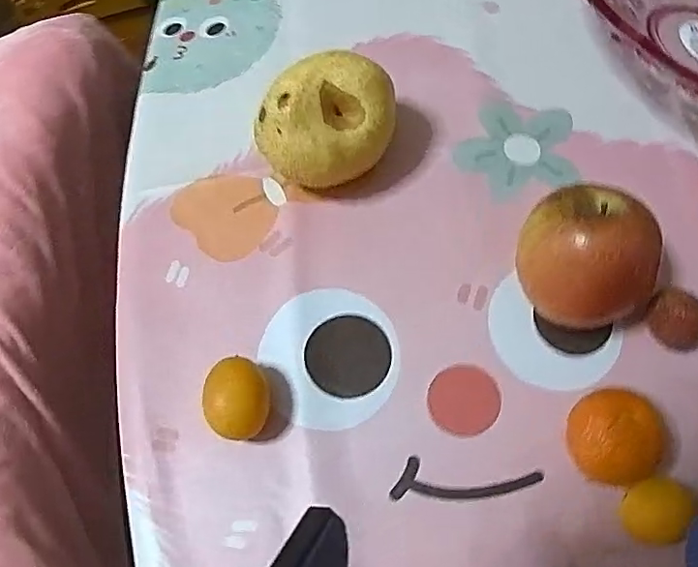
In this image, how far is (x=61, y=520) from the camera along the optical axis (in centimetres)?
44.8

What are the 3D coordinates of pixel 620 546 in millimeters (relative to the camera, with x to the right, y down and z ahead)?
(118, 118, 229)

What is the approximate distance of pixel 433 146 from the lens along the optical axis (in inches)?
12.75

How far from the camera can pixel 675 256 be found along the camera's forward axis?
0.288 m

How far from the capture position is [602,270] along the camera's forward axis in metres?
0.234

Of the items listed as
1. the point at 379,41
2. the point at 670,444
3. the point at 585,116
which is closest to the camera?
the point at 670,444

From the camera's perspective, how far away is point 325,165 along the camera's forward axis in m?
0.281

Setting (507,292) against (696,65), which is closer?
(507,292)

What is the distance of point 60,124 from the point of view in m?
0.562

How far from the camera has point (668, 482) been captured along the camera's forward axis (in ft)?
0.709

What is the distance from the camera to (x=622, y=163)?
0.314 metres

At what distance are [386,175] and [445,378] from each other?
0.378 feet

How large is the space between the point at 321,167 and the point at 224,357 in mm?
100

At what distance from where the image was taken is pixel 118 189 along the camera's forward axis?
0.667 m

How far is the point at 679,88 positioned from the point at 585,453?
0.265 metres

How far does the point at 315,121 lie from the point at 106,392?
432mm

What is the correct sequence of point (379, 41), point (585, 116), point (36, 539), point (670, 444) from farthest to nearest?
point (36, 539), point (379, 41), point (585, 116), point (670, 444)

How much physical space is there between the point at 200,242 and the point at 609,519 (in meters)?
0.244

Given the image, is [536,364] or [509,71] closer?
[536,364]

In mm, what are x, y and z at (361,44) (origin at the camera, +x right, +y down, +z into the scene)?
(1, -152, 362)

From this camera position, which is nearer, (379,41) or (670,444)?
(670,444)

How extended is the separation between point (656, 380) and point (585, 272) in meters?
0.077

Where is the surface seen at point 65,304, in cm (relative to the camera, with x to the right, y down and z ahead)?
(-28.1, 1.1, 53.8)
